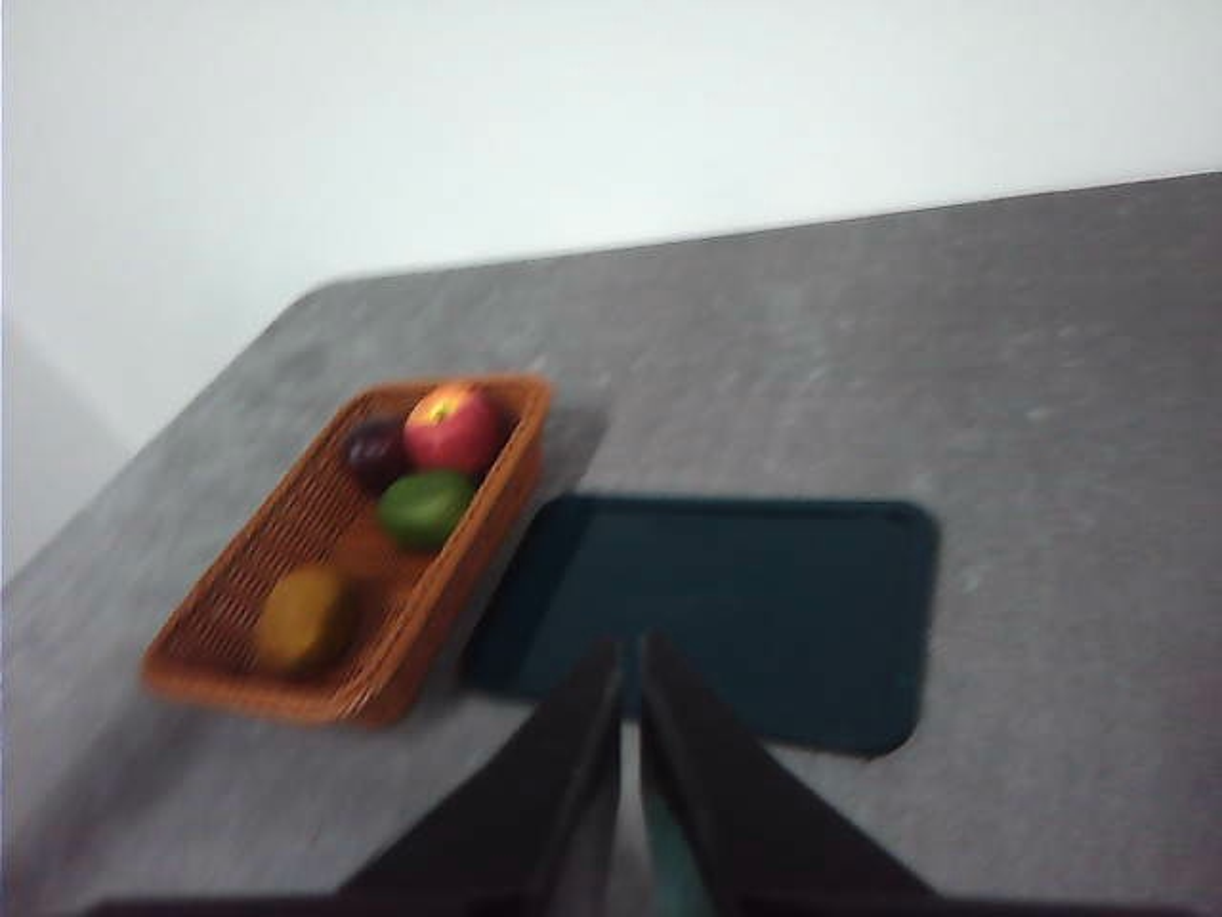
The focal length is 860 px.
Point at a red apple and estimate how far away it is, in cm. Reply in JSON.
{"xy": [455, 425], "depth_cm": 59.6}
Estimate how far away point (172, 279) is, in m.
1.159
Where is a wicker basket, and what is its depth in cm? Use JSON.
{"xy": [316, 516], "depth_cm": 63.7}
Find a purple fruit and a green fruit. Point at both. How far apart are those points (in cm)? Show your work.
Purple fruit: at (375, 457), depth ≈ 62.1 cm
Green fruit: at (422, 507), depth ≈ 56.9 cm
Offset across the image ≈ 5.7 cm
Depth offset = 62.1 − 56.9 = 5.2 cm
Distance = √(offset across the image² + depth offset²) = √(5.7² + 5.2²) = 7.7 cm
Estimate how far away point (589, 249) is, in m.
0.899
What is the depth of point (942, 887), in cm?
35.9
